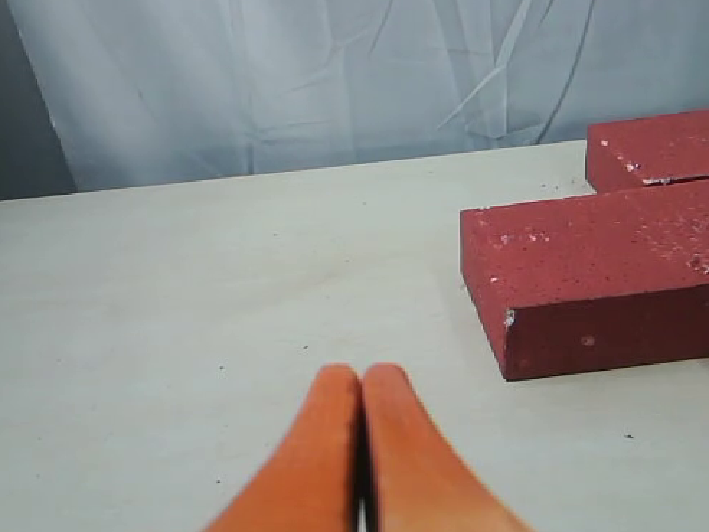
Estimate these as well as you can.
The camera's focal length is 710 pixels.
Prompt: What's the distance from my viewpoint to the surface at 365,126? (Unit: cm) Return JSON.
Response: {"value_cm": 69.7}

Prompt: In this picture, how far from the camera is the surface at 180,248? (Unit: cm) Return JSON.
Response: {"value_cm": 57.8}

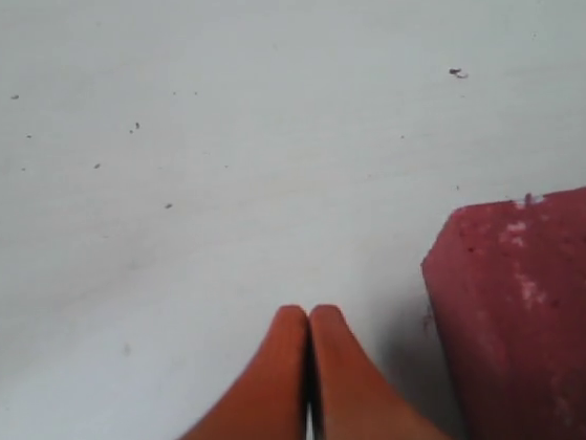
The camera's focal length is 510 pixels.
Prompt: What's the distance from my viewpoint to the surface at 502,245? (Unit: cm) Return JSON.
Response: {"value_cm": 11.5}

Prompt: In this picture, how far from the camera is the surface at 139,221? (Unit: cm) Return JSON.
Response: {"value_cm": 17.9}

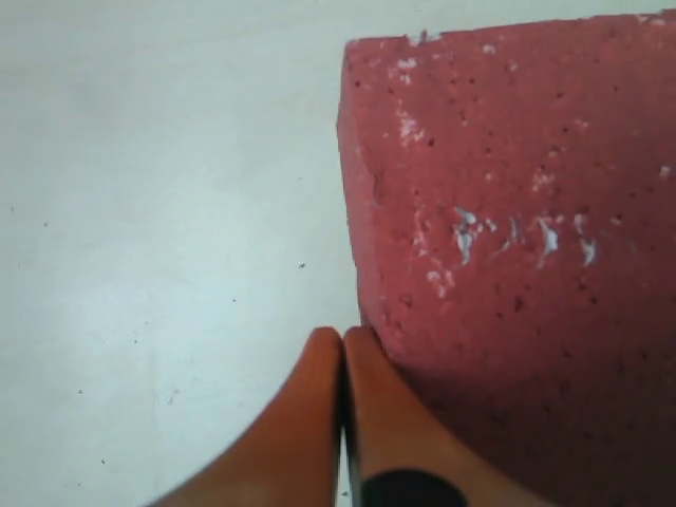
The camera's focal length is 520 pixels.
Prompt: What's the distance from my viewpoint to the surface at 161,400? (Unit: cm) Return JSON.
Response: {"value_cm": 21.6}

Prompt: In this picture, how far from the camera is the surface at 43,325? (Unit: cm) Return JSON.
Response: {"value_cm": 22.3}

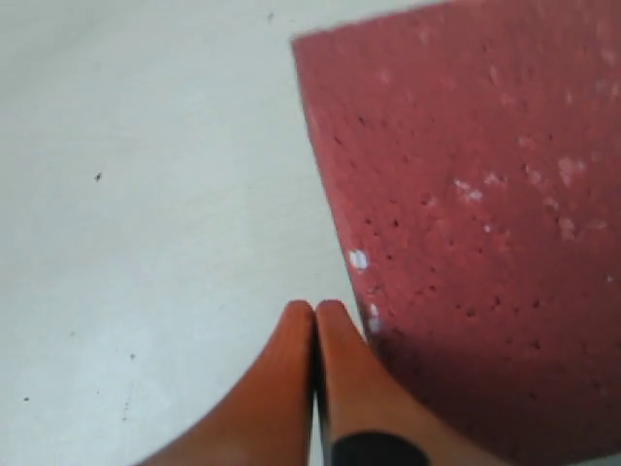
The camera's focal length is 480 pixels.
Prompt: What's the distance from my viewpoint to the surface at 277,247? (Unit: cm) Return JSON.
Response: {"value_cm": 20.6}

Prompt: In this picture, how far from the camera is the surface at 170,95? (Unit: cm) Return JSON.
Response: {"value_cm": 23.9}

